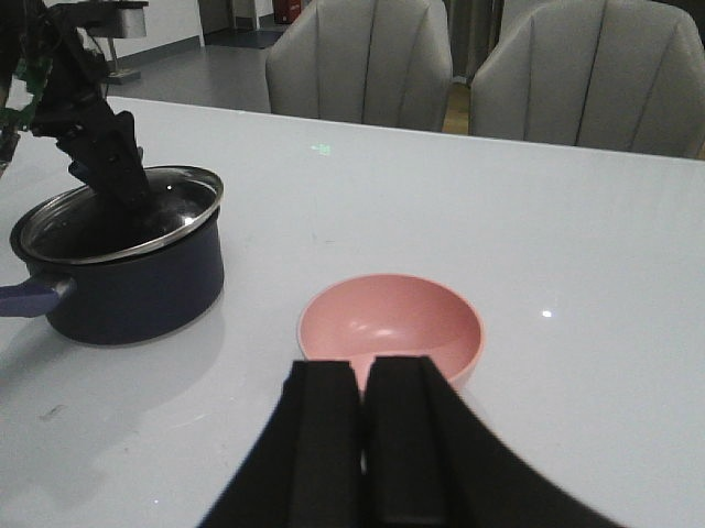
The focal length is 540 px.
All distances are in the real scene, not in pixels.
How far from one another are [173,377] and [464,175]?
49.4cm

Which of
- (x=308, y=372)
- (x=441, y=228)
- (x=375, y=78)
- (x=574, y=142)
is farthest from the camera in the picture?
(x=375, y=78)

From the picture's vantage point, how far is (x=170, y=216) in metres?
0.461

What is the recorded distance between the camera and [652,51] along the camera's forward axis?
113.3cm

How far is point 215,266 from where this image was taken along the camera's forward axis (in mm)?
493

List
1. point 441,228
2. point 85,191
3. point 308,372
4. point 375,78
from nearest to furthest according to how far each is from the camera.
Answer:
1. point 308,372
2. point 85,191
3. point 441,228
4. point 375,78

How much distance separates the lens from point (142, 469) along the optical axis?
1.178 feet

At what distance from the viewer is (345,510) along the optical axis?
7.2cm

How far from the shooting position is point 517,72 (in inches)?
47.65

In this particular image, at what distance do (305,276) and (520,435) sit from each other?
256 mm

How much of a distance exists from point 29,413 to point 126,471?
0.102 meters

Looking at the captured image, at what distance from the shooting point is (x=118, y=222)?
17.66 inches

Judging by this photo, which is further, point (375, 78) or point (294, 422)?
point (375, 78)

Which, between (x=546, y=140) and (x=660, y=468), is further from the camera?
(x=546, y=140)

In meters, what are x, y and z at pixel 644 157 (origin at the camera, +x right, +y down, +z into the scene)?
(0.435, -0.138, 0.806)

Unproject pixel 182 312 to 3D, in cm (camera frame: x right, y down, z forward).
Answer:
(-14.4, 5.3, 46.9)

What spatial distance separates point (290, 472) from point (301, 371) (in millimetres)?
29

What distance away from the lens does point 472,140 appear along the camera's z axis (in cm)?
88.2

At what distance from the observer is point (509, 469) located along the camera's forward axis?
0.075 meters

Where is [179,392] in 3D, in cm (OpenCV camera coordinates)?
(-13.0, 10.8, 41.6)

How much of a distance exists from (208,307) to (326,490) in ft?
1.468

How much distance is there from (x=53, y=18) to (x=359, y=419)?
1.218ft
